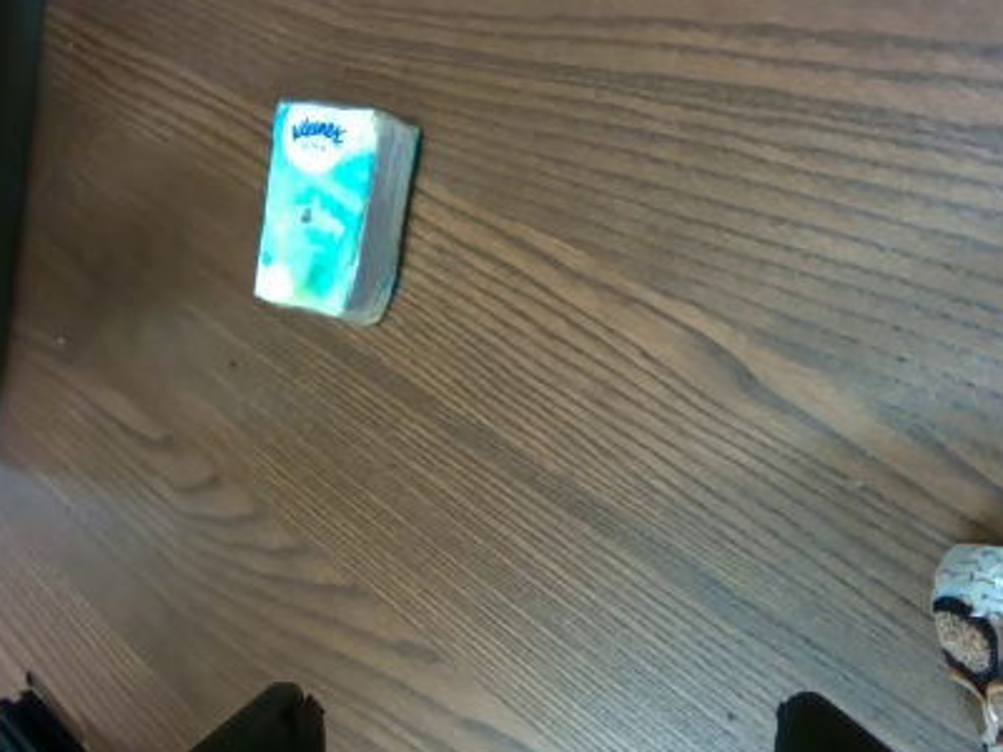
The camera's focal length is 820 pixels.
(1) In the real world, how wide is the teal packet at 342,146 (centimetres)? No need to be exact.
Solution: 5cm.
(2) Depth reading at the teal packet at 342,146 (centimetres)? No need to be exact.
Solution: 29cm.
